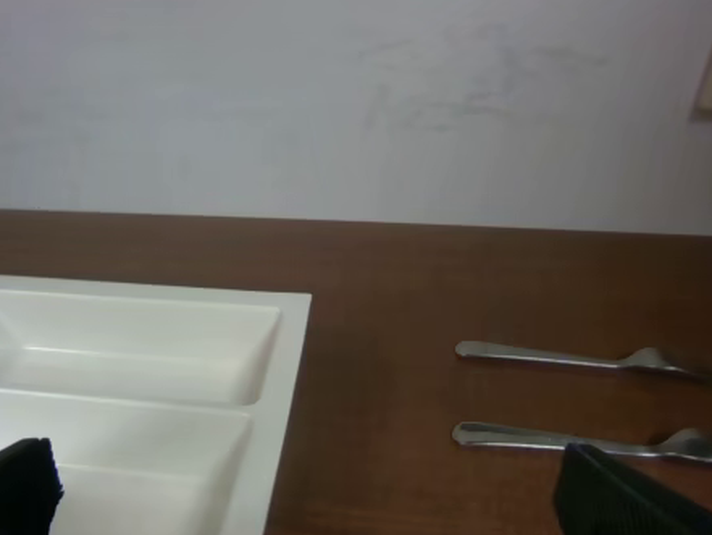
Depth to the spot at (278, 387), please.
30.0 centimeters

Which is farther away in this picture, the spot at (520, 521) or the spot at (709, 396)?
the spot at (709, 396)

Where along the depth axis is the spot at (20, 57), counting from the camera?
53.7 centimeters

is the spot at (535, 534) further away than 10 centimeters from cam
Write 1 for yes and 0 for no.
1

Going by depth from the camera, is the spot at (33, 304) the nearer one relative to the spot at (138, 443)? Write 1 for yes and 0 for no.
0

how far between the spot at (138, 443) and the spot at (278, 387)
8.6 centimeters

